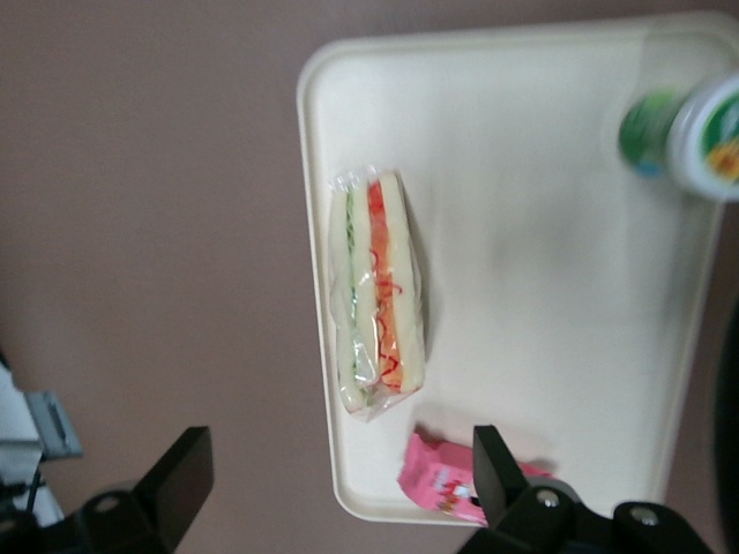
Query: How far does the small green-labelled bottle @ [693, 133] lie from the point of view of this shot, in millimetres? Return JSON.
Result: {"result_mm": 200}
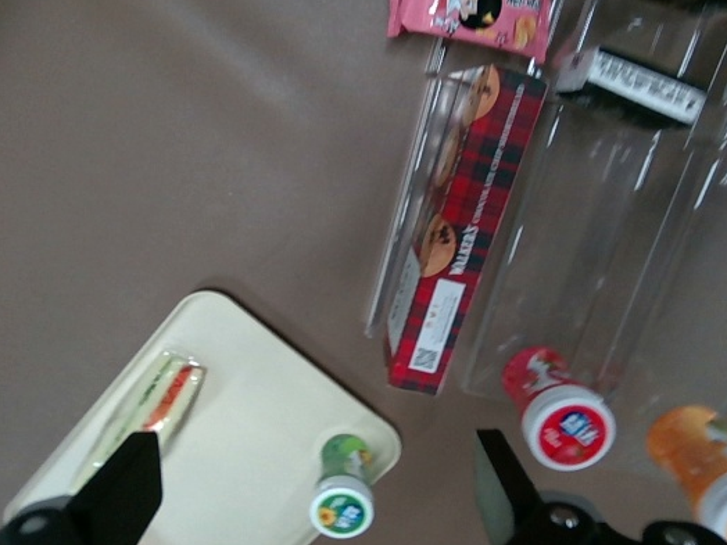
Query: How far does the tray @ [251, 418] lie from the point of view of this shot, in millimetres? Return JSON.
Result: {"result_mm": 540}
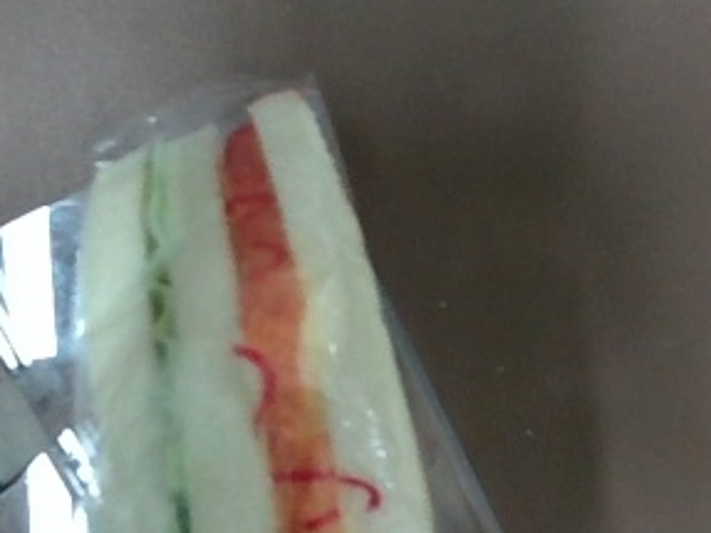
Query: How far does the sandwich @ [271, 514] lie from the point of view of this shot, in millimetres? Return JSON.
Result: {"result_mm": 128}
